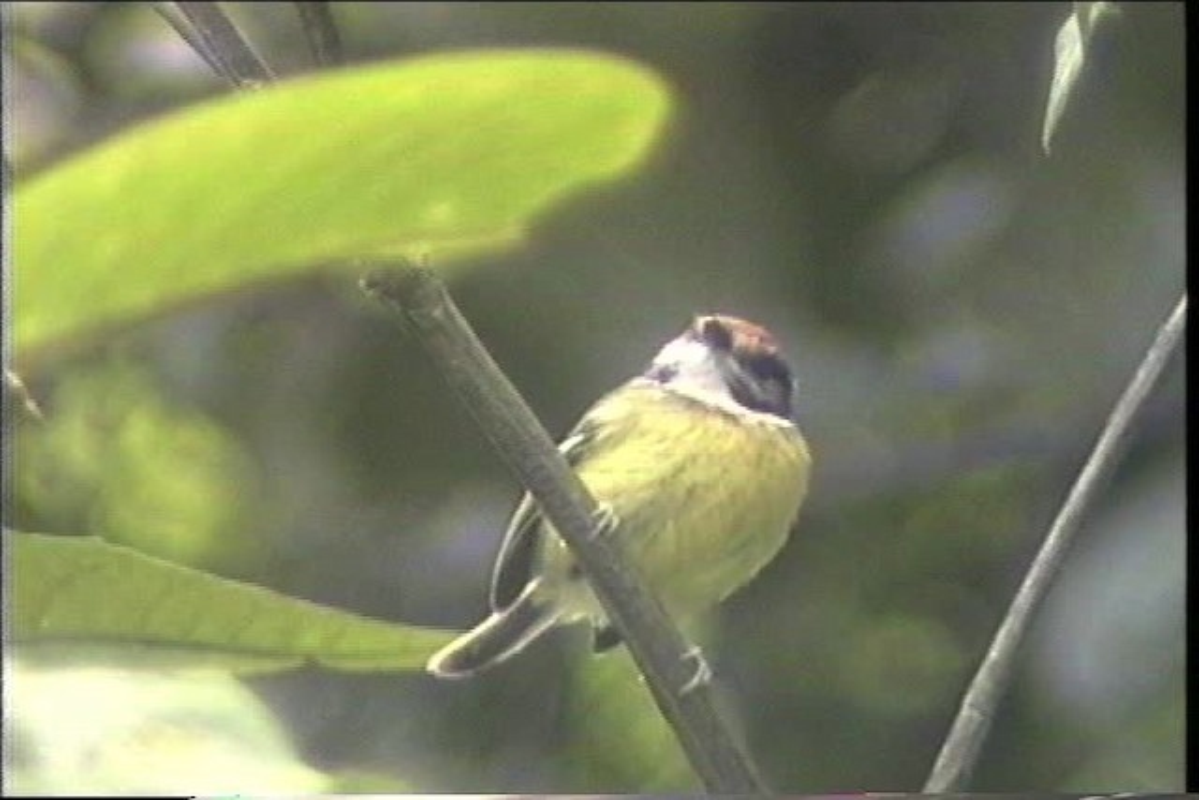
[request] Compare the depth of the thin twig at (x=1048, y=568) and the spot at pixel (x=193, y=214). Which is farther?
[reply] the thin twig at (x=1048, y=568)
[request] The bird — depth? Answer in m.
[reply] 0.320 m
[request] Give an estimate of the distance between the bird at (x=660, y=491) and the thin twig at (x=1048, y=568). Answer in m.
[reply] 0.062 m
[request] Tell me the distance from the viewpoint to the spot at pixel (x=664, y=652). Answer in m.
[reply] 0.321 m
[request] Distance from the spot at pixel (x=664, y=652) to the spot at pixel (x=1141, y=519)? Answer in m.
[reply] 0.078 m
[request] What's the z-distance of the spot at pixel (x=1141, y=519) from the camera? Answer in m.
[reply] 0.332 m
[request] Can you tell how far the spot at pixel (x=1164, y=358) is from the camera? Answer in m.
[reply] 0.332 m
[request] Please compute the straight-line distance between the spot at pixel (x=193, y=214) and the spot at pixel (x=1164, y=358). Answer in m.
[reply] 0.194 m
